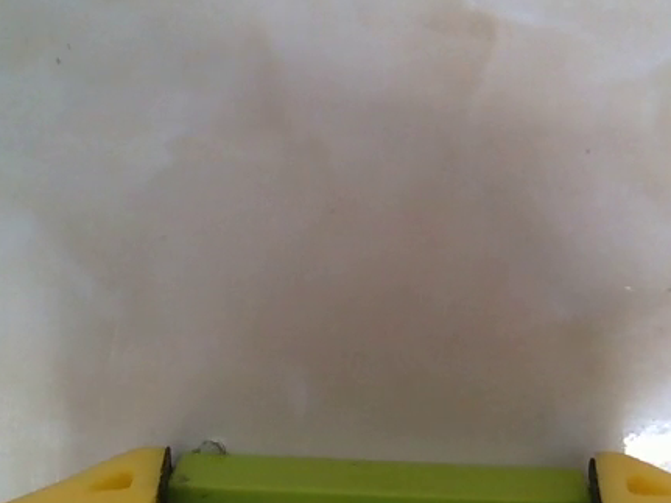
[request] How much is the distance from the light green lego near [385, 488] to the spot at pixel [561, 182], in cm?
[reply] Approx. 5 cm.
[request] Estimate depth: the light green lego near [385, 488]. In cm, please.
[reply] Approx. 9 cm.
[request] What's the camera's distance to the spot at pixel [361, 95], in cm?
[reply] Approx. 9 cm.
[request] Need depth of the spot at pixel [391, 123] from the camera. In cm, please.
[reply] Approx. 9 cm.
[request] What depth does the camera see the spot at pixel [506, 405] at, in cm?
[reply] Approx. 9 cm.
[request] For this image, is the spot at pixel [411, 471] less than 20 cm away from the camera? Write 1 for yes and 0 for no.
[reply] 1
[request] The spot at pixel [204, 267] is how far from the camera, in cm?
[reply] Approx. 9 cm.
